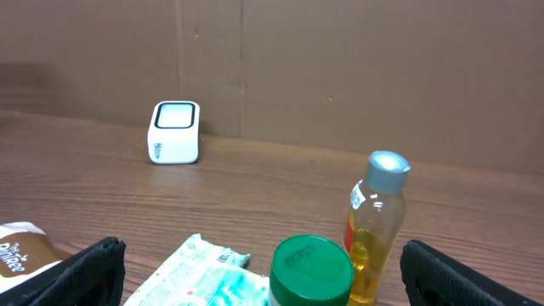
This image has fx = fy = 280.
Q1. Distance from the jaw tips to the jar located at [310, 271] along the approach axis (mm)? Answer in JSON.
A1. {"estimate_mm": 79}

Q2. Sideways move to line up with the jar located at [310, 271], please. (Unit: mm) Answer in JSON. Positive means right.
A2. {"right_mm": 30}

